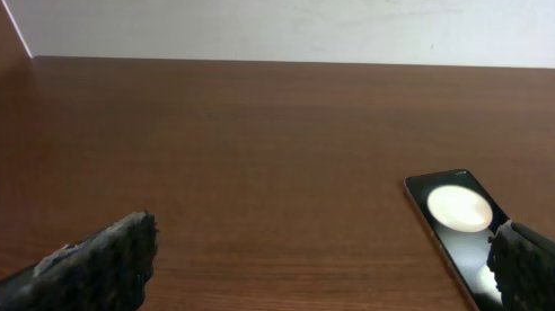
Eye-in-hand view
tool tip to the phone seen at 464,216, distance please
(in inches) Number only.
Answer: 10.2
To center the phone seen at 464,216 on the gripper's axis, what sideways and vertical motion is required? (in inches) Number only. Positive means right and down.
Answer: (4.6, 6.0)
